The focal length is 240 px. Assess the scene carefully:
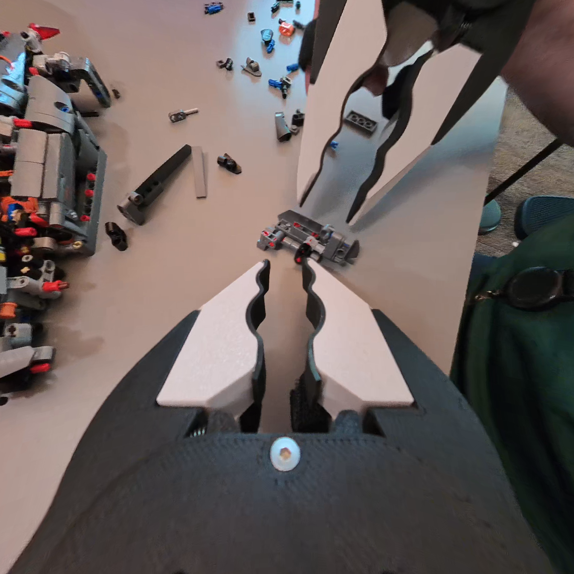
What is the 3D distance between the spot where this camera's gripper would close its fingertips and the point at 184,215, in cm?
10.6

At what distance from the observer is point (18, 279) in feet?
0.47

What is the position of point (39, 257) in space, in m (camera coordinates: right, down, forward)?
(-0.163, -0.019, 0.158)

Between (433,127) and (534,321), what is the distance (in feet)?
0.45

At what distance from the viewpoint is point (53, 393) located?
0.493 ft

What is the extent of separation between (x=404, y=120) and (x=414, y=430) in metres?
0.16

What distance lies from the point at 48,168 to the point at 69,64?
0.11m

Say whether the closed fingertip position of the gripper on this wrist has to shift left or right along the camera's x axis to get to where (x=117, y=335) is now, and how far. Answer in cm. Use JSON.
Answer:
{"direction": "left", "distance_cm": 11.5}

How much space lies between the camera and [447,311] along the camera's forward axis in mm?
183

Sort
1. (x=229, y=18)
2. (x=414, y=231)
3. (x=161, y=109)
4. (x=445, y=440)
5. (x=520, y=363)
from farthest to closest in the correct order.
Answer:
1. (x=229, y=18)
2. (x=161, y=109)
3. (x=414, y=231)
4. (x=520, y=363)
5. (x=445, y=440)

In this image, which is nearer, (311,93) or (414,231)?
(311,93)

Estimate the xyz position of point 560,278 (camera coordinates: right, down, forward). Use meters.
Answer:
(0.173, -0.006, 0.152)

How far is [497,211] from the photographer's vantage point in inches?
43.13

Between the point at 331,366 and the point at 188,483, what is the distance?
44mm

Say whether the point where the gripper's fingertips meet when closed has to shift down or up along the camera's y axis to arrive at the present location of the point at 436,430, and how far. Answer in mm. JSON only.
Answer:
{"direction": "down", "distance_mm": 49}

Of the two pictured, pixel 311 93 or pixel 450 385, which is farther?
pixel 311 93

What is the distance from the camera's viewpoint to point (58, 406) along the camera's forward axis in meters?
0.15

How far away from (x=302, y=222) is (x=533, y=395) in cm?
18.2

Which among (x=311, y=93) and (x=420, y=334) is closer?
(x=311, y=93)

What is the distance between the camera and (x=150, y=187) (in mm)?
196

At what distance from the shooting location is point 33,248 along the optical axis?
16.2 cm

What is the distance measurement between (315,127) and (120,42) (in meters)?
0.30

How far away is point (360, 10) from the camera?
0.11 meters

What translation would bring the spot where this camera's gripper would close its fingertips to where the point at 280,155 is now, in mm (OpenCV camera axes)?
(-6, -108, 74)

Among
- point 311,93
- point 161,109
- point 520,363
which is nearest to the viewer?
point 311,93

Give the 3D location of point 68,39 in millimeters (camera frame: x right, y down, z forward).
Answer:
(-239, -271, 263)

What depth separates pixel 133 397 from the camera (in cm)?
6.4
